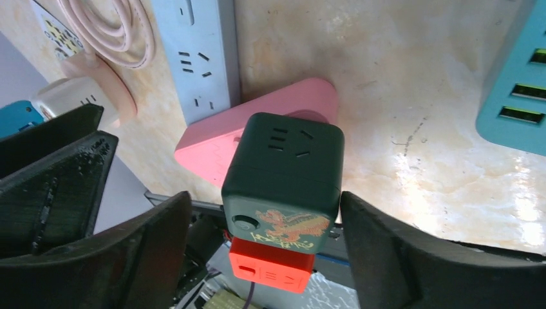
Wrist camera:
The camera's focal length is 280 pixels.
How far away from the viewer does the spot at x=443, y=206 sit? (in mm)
189
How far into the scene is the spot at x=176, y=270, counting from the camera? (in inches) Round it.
5
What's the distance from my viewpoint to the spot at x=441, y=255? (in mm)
66
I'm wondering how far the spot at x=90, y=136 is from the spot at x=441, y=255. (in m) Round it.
0.17
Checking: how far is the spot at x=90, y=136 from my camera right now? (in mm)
154
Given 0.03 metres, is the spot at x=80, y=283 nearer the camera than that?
no
